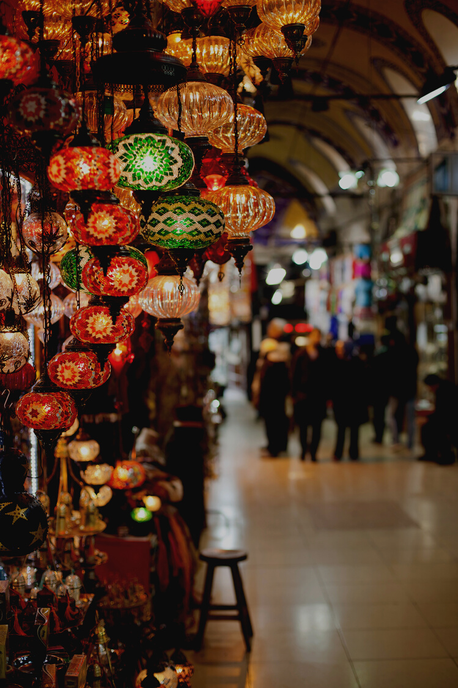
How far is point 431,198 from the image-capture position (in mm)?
9164

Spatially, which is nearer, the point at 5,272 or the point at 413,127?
the point at 5,272

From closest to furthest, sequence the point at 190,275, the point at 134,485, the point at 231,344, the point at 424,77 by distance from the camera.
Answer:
the point at 190,275, the point at 134,485, the point at 424,77, the point at 231,344

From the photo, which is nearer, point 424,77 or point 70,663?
point 70,663

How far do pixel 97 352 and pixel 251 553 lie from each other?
3673 millimetres

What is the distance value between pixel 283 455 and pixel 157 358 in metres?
4.59

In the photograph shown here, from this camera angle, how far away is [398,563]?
5.13m

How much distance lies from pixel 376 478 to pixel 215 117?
6324 mm

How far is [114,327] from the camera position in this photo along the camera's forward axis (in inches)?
83.0

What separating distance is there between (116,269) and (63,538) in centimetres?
162

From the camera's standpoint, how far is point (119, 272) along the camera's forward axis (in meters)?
1.95

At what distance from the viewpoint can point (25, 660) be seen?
6.86ft

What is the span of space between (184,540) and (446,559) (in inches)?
89.0

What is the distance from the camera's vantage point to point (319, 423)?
352 inches

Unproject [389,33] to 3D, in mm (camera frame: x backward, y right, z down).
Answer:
(-8336, 1937, -3738)

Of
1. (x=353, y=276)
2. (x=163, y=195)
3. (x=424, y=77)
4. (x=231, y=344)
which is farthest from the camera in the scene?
(x=231, y=344)

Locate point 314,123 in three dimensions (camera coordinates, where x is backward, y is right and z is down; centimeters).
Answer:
(-1365, 169, -434)

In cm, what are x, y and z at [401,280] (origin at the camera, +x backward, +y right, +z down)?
(-1187, 296, -110)

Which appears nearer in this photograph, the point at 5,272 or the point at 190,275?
the point at 5,272

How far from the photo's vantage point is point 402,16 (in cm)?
777

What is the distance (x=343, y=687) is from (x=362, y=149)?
36.4ft

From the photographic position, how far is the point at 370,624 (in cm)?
409

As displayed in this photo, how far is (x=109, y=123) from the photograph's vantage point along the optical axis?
2.33m
